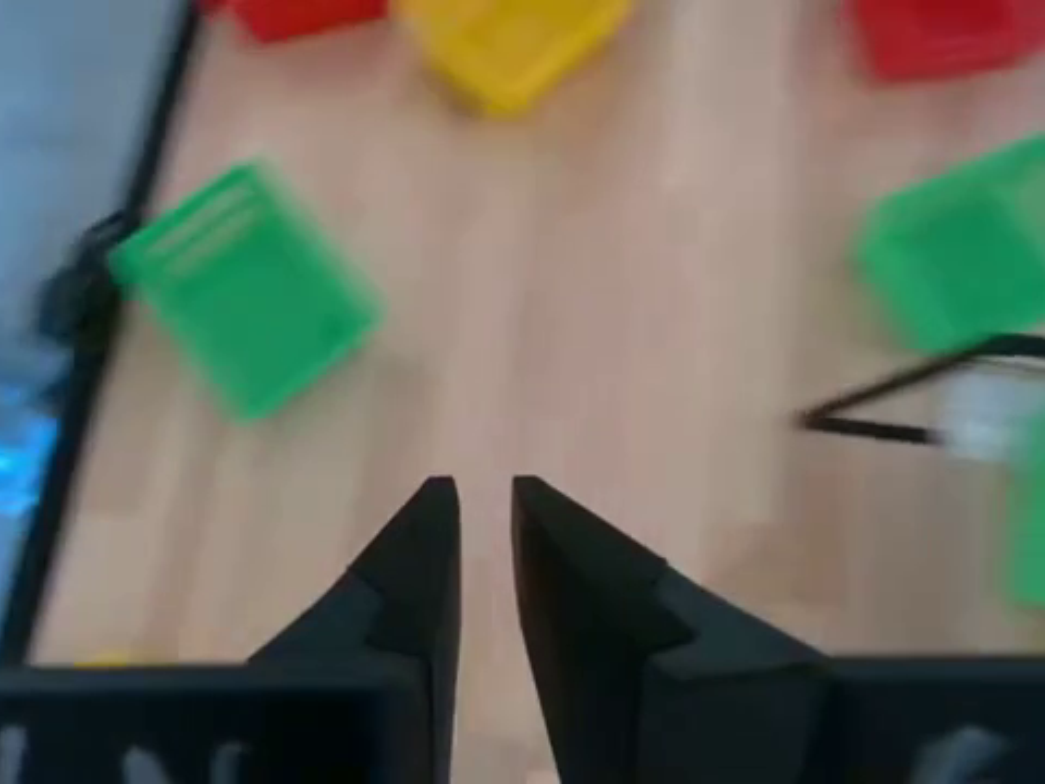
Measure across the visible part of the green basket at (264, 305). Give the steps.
Actual size ≈ 12.2 cm
Edge pixels: (179, 346), (317, 228)
Size in the image = sqrt((317 - 179)^2 + (346 - 228)^2) = 182 px
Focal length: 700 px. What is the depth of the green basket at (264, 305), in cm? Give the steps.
Depth = focal length * actual size / size in the image = 700 * 12.2 / 182 = 46.9 cm
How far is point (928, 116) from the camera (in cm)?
53.6
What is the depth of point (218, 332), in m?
0.51
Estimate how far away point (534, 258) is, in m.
0.52
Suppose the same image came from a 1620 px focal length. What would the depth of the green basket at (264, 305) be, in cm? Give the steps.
Depth = focal length * actual size / size in the image = 1620 * 12.2 / 182 = 108.6 cm
